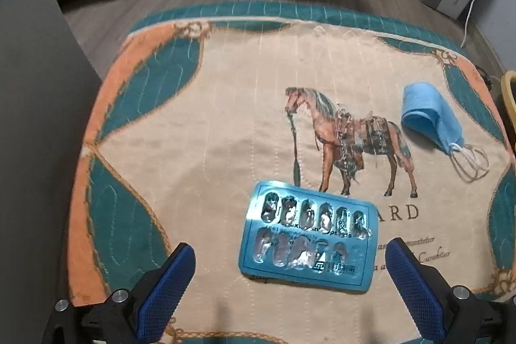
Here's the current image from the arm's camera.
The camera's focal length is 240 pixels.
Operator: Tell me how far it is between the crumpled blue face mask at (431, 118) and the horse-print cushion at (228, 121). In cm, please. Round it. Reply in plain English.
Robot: Approximately 18 cm.
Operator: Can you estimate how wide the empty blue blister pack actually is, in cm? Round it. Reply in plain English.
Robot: Roughly 7 cm.
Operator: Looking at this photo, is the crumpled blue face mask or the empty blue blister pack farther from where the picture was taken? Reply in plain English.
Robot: The more distant is the crumpled blue face mask.
